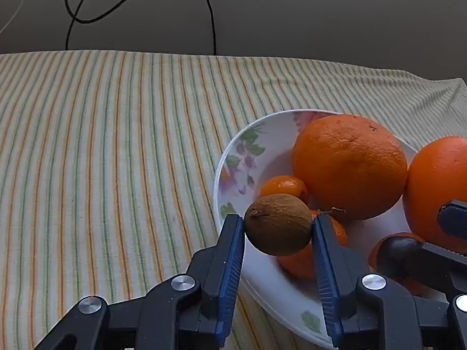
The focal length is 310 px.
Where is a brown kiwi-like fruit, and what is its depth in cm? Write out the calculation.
Location: (277, 222)
Endpoints: (244, 224), (311, 224)
Size in pixels = 311 − 244 = 67 px
Actual size ≈ 2.5 cm
Distance = focal length × actual size / size in pixels = 310 × 2.5 / 67 = 11.6 cm
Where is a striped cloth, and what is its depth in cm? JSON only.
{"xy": [65, 169], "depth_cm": 16.7}
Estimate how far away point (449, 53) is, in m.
0.64
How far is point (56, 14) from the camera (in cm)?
31.1
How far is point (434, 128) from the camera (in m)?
0.34
